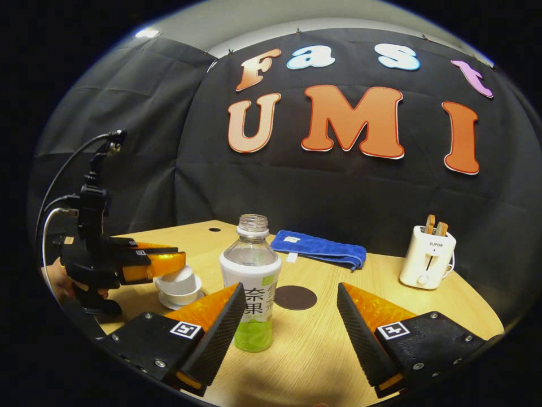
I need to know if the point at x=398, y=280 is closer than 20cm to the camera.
Nope.
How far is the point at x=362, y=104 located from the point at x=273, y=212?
54.2cm.
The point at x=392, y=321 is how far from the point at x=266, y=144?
69.3cm.
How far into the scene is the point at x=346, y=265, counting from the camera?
45.3cm.
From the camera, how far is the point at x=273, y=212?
68.1cm.
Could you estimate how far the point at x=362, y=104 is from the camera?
44.6cm.
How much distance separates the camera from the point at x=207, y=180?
79.1cm.
